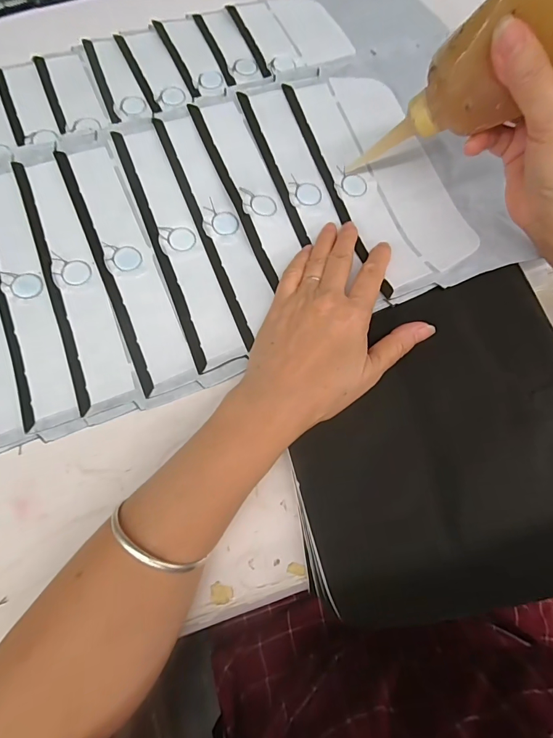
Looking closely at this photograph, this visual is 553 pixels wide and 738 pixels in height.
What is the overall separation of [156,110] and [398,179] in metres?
0.234

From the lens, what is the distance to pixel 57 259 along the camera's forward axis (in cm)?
32.4

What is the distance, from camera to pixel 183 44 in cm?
38.9

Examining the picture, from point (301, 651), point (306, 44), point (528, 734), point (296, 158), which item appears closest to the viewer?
point (528, 734)

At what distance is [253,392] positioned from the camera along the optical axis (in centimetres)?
24.3

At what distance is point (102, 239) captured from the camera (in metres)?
0.327

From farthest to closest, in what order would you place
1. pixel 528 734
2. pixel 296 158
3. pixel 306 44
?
pixel 306 44 → pixel 296 158 → pixel 528 734

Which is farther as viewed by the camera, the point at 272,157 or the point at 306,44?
the point at 306,44

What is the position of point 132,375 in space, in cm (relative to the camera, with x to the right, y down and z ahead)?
(-10.8, 0.5, 29.9)

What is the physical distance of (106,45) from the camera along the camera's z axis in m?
0.398

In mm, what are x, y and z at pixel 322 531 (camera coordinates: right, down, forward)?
(32, 108, 256)

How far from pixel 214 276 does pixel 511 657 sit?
36.2 centimetres

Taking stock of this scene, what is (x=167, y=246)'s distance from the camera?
326 millimetres

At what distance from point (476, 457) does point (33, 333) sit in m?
0.343

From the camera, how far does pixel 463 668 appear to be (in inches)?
10.56

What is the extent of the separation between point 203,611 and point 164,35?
1.720 ft

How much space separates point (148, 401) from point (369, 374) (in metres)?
0.164

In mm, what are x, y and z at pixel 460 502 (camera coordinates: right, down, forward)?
(125, 90, 252)

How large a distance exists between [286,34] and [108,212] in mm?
259

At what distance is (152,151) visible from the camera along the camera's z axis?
1.120ft

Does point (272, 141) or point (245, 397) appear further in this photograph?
point (272, 141)

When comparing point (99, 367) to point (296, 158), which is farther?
point (296, 158)

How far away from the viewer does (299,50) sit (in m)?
0.372
